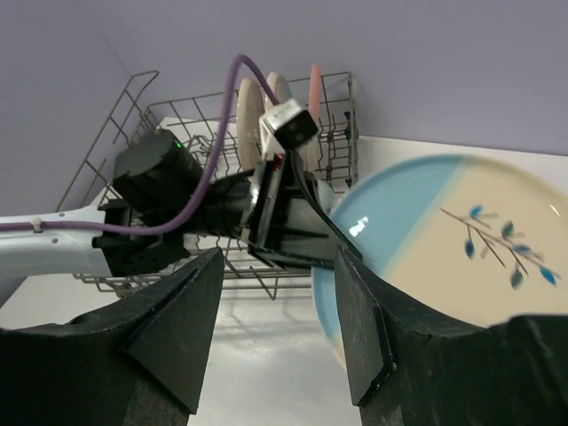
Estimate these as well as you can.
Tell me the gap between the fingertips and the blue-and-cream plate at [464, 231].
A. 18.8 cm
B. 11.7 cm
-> A. 18.8 cm
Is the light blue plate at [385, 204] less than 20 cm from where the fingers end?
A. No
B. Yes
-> B. Yes
